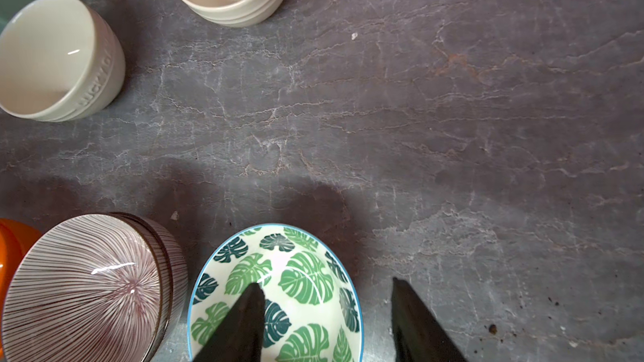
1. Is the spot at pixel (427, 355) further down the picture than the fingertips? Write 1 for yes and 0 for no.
1
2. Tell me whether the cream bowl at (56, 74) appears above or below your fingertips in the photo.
above
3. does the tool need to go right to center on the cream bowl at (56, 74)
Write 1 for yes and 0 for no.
0
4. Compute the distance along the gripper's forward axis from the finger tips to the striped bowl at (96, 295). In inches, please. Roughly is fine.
approximately 3 in
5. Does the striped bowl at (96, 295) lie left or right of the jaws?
left
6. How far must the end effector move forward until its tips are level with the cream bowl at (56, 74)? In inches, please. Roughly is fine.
approximately 9 in
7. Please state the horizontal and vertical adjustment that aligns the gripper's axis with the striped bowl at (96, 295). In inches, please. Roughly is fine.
7 in left and 5 in down
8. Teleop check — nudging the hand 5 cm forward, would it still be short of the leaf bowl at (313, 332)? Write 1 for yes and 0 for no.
1
